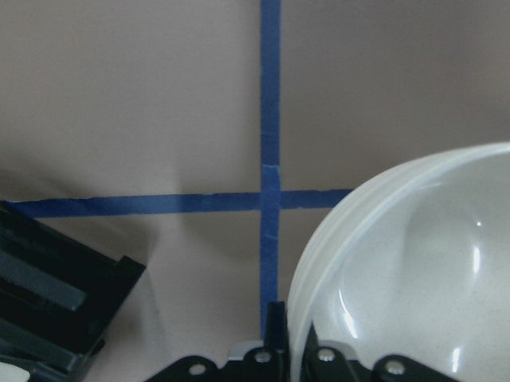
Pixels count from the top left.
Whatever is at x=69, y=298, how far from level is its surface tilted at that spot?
33 degrees

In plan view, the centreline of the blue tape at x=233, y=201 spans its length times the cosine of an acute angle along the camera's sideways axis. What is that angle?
1 degree

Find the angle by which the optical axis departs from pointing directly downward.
10 degrees

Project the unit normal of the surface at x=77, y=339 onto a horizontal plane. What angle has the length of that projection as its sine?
86 degrees

